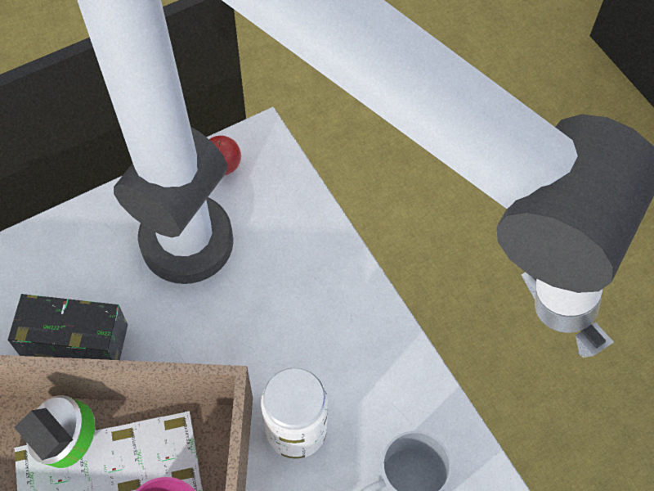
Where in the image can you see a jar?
[295,412]

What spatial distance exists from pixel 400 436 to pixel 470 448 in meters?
0.123

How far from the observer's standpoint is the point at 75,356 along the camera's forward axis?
1.248m

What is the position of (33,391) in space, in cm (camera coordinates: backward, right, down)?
(-123.7, -38.2, 19.0)

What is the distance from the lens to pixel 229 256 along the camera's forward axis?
1.351m

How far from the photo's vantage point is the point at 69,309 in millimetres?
1242

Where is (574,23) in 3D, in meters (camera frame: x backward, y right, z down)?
(-2.748, 0.715, -0.642)

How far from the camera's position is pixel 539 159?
750 millimetres

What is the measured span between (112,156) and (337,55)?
0.942 metres

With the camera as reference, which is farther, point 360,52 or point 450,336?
point 450,336

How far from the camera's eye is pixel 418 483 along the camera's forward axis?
1206 mm

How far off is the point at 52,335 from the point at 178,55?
19.95 inches

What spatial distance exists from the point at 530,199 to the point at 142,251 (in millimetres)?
710

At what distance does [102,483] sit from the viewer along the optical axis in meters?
1.189

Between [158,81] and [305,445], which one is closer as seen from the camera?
[158,81]

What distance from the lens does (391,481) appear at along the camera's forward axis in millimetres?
1207

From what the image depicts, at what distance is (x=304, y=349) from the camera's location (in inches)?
50.91

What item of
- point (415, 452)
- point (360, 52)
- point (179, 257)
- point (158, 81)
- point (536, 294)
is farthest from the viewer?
point (179, 257)
